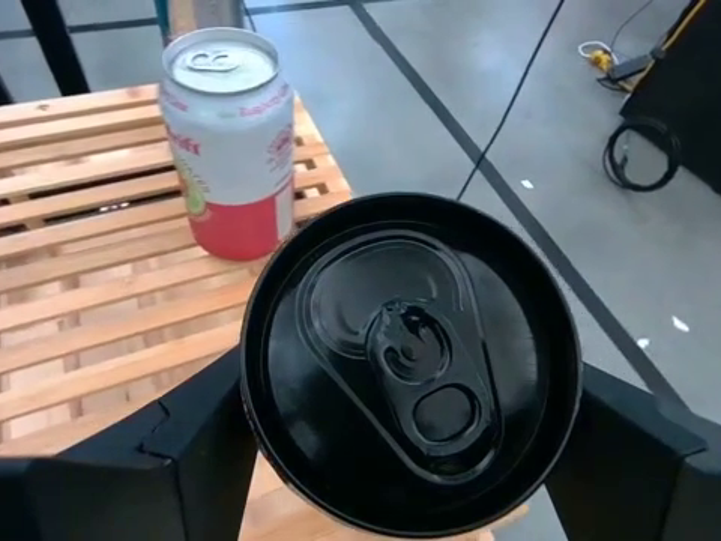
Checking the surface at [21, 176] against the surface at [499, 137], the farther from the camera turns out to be the surface at [499, 137].
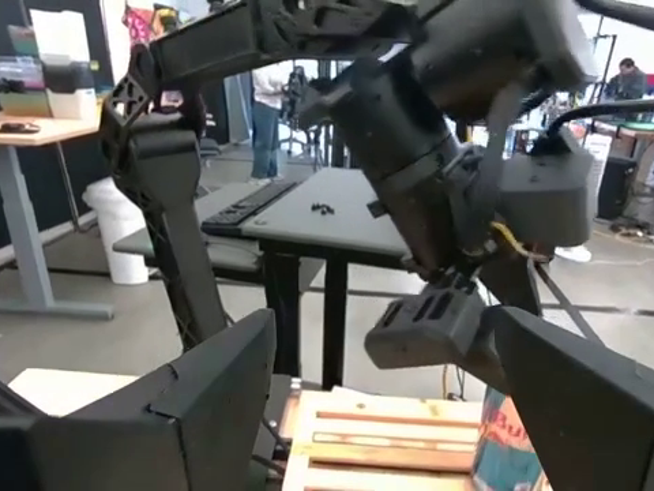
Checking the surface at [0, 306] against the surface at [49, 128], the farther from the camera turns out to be the surface at [0, 306].
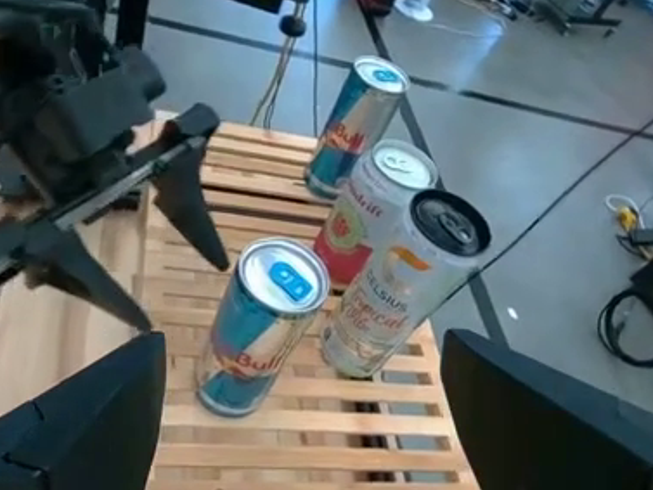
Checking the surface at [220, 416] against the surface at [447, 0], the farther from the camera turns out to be the surface at [447, 0].
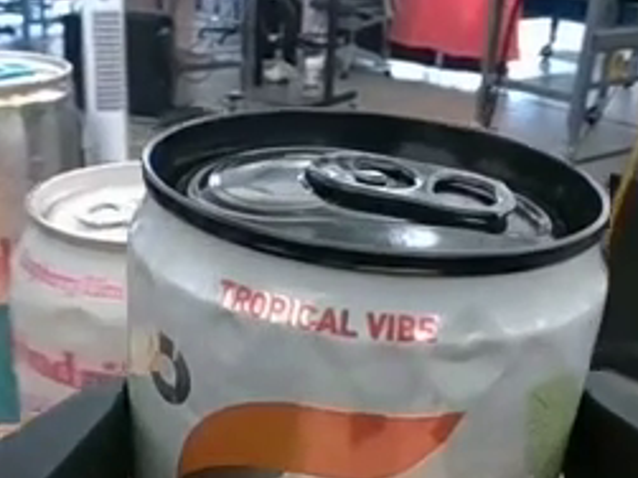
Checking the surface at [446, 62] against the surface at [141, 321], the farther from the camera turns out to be the surface at [446, 62].
